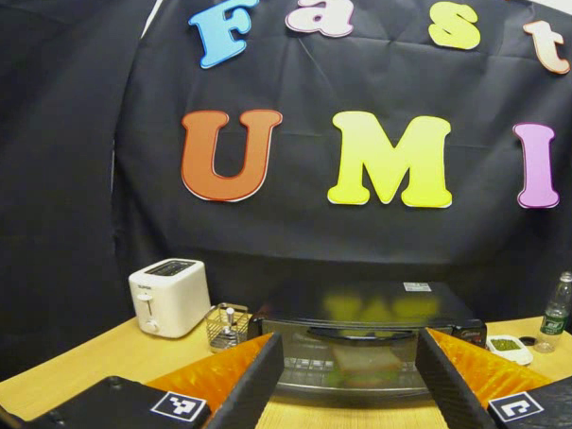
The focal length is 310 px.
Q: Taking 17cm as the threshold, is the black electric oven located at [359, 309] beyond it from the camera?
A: Yep
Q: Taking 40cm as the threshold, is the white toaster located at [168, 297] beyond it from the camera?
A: Yep
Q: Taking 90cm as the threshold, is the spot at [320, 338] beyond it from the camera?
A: Nope
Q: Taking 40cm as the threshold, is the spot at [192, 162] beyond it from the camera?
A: Yep
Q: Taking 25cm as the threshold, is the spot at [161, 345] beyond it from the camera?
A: Yep
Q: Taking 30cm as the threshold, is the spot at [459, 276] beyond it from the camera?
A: Yep
